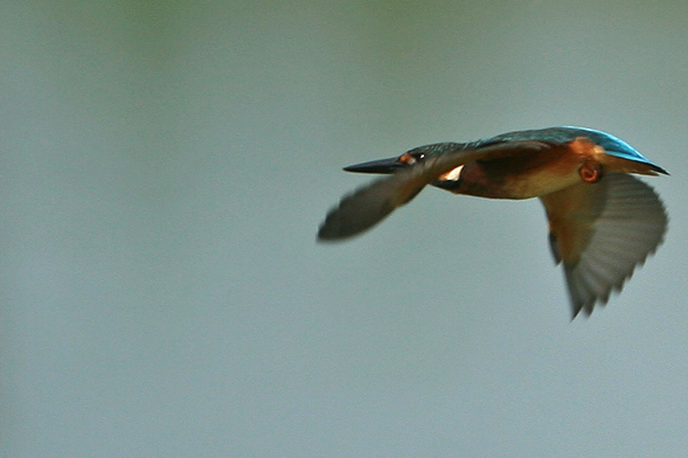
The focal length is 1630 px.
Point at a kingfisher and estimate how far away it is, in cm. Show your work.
Position in the image: (544, 173)
Endpoints: (346, 171), (666, 217)
Apparent size = √((666 - 346)² + (217 - 171)²) = 323 px
Actual size ≈ 16.2 cm
Depth = focal length · actual size / apparent size = 1630 · 16.2 / 323 = 81.8 cm
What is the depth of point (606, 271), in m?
0.953
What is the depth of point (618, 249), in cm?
94.4
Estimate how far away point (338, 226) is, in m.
0.696
